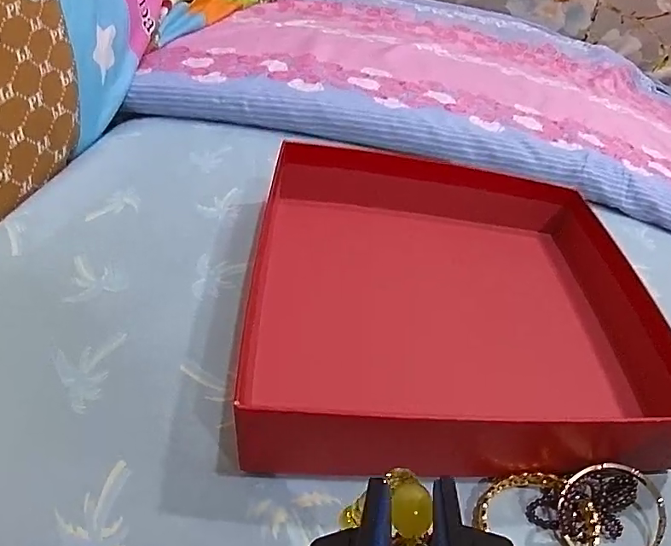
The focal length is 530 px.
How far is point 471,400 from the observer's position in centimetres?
26.9

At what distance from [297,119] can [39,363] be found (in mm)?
346

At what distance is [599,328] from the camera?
334 millimetres

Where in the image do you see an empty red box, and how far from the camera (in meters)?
(434, 322), 0.316 meters

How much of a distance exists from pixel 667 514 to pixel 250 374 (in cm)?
23.7

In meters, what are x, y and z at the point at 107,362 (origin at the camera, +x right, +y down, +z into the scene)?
(-0.124, 0.043, 0.262)

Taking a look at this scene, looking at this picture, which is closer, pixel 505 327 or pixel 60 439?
pixel 60 439

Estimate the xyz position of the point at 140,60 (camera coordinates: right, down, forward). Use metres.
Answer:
(-0.225, -0.246, 0.535)

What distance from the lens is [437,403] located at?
0.266m

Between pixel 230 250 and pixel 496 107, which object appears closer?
pixel 230 250

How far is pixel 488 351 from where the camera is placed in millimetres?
302

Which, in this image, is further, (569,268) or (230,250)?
(569,268)

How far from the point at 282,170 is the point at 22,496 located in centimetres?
28.1

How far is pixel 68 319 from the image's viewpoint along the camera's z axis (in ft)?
0.922

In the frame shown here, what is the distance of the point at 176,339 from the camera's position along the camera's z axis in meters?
0.282

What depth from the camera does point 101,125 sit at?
0.477m

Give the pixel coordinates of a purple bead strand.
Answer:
(589, 509)

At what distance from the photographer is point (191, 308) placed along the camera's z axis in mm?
303

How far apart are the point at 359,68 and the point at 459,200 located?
0.301 m

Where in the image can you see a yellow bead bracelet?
(411, 514)
